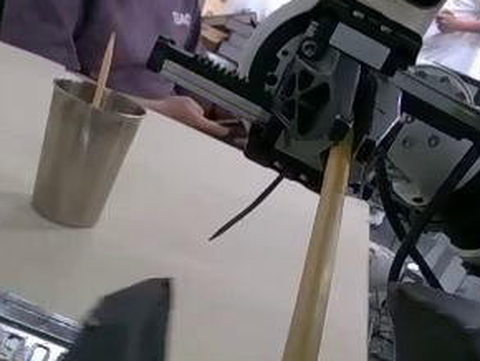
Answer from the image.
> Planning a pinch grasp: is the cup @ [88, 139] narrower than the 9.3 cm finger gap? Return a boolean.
true
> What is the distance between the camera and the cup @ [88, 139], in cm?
42.5
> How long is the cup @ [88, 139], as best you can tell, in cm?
8.0
